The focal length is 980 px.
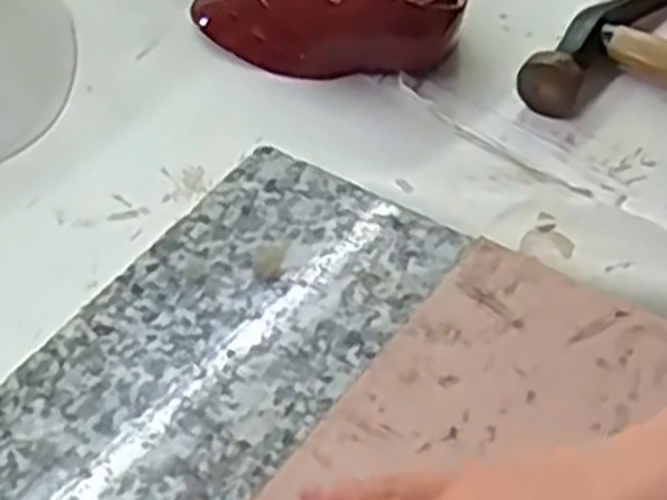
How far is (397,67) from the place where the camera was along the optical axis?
573 millimetres

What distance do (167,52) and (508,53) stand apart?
0.696 ft

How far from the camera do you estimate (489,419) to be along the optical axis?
39.2 centimetres

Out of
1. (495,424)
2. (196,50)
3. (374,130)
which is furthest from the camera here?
(196,50)

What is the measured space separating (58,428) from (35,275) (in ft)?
0.388

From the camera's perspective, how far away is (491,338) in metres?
0.418

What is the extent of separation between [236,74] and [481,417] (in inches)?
11.61

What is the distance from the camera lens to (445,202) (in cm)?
50.6

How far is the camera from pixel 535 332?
0.419 metres

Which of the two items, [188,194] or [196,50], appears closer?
[188,194]

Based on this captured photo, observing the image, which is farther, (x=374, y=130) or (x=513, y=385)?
(x=374, y=130)

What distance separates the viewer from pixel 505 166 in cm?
52.7

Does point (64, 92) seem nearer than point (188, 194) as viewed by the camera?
No

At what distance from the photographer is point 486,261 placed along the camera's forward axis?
447mm

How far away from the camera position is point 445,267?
1.473 feet

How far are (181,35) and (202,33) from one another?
0.018 metres

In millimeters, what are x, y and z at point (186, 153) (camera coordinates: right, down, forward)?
(-83, -54, 557)

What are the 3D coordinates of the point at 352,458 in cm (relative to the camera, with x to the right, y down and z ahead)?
(0.7, 8.1, 38.3)

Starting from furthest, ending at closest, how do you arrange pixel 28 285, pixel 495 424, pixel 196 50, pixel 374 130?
pixel 196 50 > pixel 374 130 > pixel 28 285 > pixel 495 424

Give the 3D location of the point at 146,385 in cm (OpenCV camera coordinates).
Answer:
(-8.0, 5.7, 41.8)

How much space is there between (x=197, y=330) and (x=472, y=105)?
0.227 metres

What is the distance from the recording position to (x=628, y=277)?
1.499 feet

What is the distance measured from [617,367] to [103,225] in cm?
27.6
